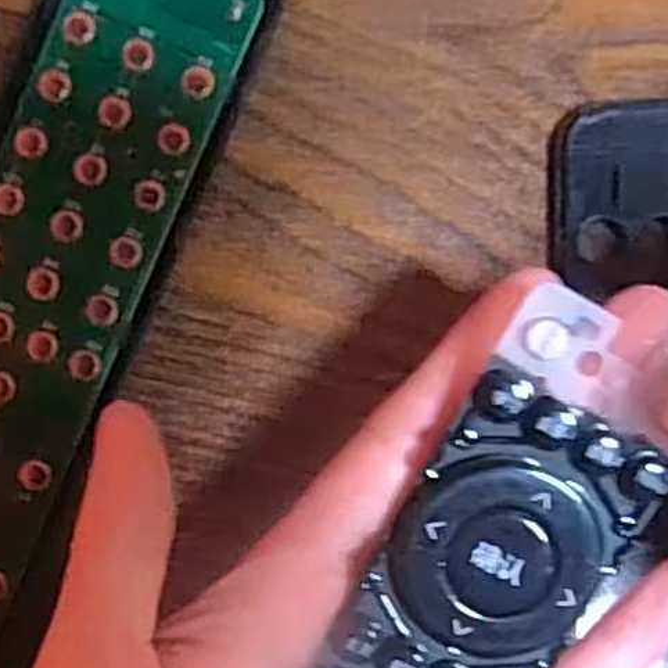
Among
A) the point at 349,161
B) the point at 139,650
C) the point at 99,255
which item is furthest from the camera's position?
the point at 349,161

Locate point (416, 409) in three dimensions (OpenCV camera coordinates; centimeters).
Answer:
(1.4, 1.3, 16.3)

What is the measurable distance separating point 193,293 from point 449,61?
0.245 feet

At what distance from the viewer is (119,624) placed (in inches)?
6.12

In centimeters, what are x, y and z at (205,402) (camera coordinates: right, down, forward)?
(-2.8, 1.5, 20.6)

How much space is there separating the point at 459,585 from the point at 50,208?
11.0 cm

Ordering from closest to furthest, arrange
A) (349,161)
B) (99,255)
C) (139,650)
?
(139,650) → (99,255) → (349,161)

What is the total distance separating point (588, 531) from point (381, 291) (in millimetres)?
76

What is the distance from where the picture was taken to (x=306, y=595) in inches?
6.40

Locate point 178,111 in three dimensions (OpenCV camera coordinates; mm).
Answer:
(-31, -43, 197)

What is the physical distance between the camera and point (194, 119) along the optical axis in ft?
0.647

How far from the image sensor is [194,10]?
198mm

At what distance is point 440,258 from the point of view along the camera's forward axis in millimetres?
212

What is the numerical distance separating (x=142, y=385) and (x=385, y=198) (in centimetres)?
6.7

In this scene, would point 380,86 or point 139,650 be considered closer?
point 139,650

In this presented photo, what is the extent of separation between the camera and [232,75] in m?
0.199

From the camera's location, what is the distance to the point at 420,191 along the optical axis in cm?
21.4

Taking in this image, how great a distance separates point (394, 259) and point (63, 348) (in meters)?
0.073

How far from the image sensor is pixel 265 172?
0.212m

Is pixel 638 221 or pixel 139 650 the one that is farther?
pixel 638 221

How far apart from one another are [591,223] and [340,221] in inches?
2.14

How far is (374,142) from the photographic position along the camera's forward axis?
21.5 cm

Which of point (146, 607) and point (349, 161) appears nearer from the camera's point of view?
point (146, 607)
